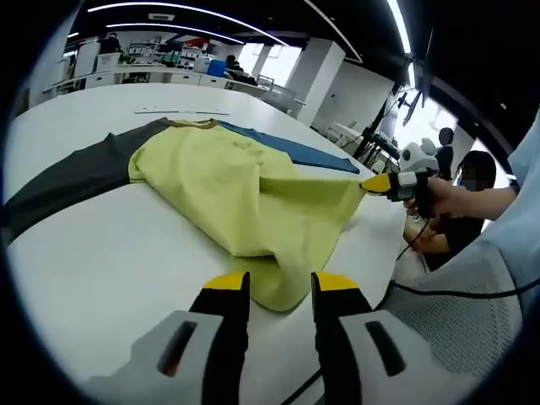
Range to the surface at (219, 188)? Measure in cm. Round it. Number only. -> 19
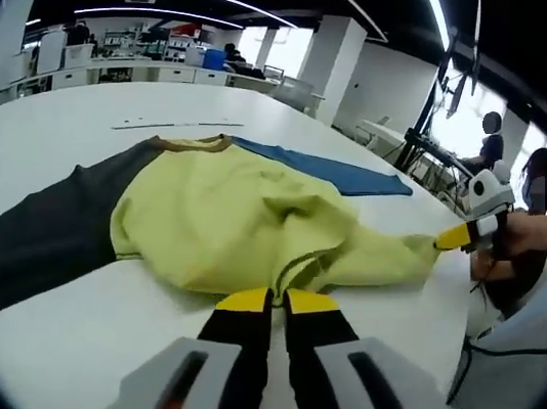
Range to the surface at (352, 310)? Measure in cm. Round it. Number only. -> 16
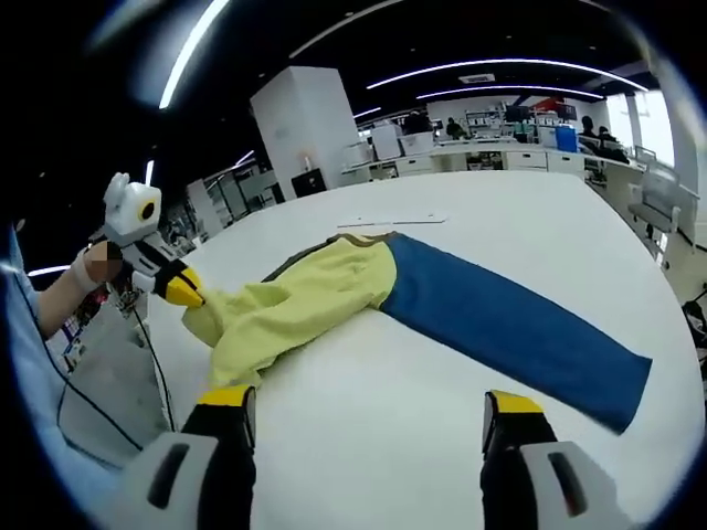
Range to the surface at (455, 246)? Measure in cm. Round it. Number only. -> 35
